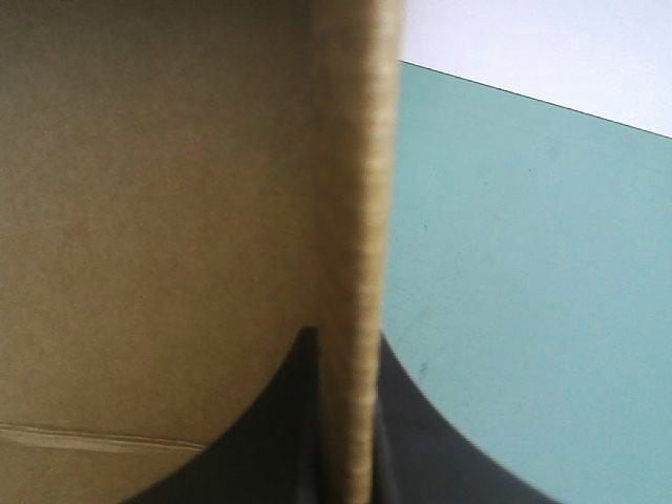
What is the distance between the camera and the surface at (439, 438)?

8 cm, roughly.

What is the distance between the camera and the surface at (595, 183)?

57 cm, roughly.

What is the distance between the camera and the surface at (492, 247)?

53 cm, roughly.

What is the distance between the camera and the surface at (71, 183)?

17 cm, roughly.

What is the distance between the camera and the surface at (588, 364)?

48 cm, roughly.

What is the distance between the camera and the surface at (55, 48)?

16 cm, roughly.

